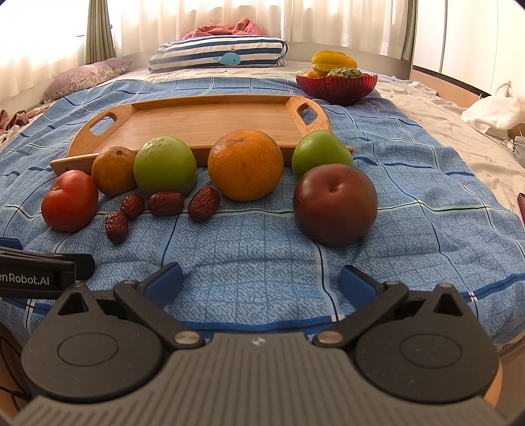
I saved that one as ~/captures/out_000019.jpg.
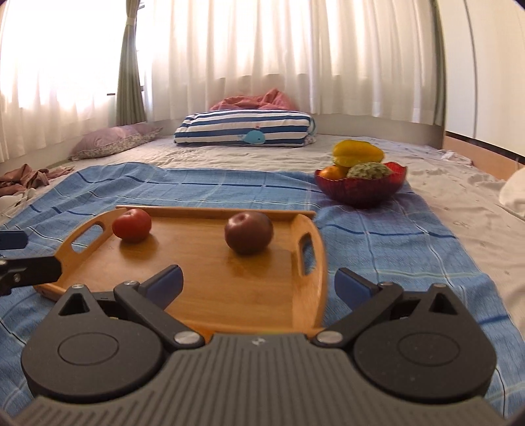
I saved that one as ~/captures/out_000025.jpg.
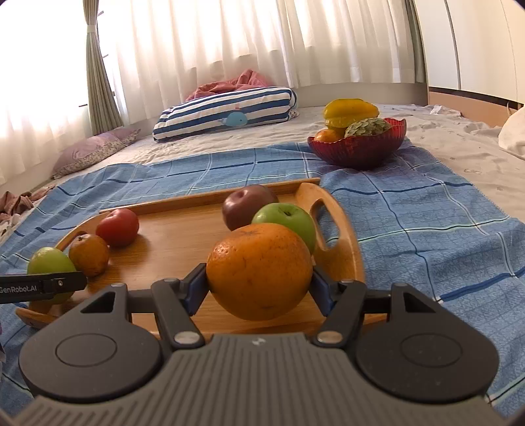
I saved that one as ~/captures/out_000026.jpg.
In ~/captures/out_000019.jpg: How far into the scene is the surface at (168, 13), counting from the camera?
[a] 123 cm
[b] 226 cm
[a]
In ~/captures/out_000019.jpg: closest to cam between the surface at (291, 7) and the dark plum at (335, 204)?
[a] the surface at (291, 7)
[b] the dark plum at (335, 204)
[b]
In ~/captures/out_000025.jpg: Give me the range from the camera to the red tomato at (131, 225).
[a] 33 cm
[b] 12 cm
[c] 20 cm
[a]
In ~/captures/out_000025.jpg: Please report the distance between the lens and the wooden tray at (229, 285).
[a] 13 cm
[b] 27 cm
[b]
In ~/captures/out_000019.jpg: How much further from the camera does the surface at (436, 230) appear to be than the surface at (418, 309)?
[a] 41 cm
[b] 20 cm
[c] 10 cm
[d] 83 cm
[c]
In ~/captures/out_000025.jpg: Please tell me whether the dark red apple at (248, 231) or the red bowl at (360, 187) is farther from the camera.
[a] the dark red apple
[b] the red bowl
[b]
